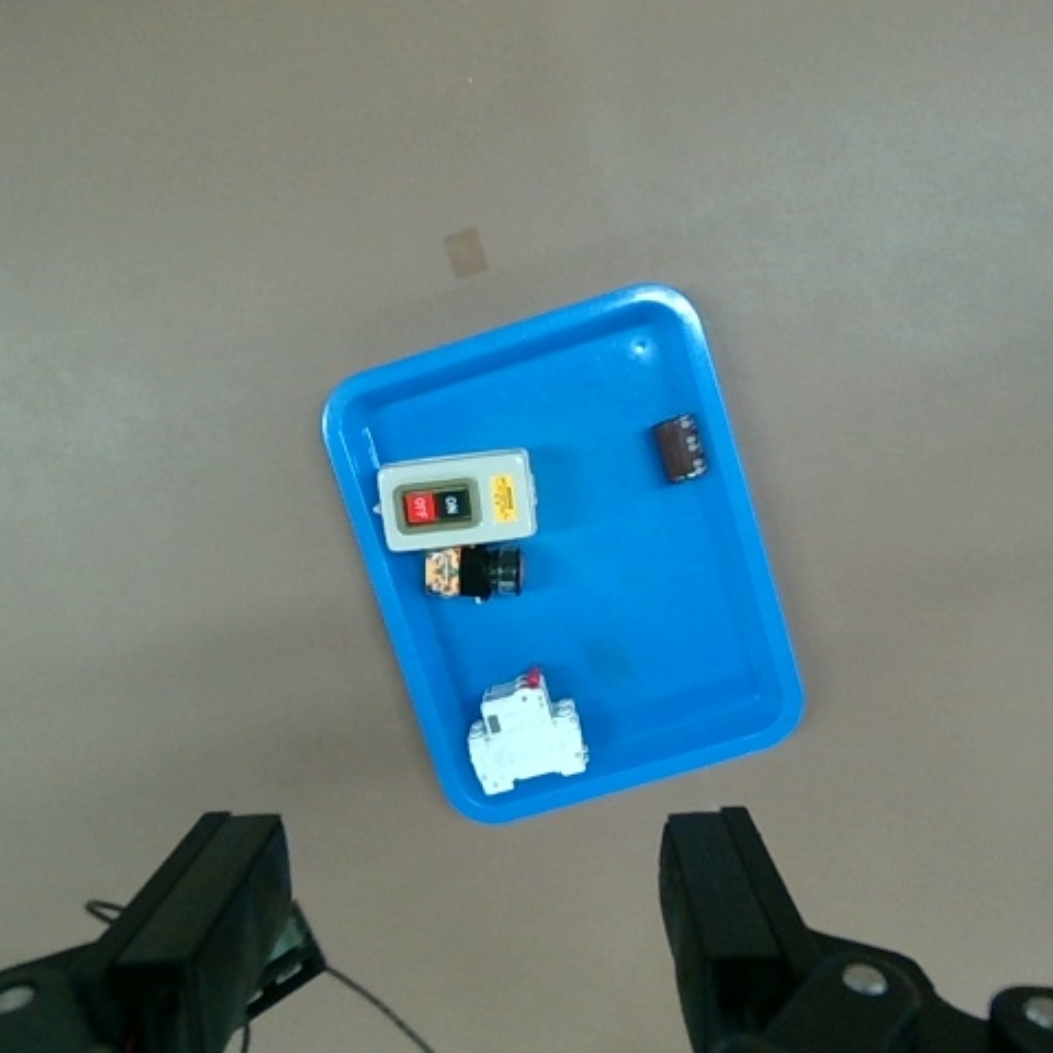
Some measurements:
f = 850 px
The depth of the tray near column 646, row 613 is 24.5 in.
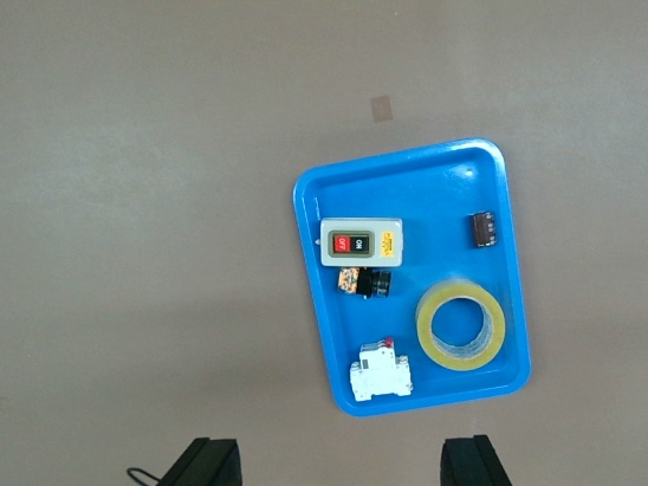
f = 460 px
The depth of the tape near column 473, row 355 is 23.3 in.
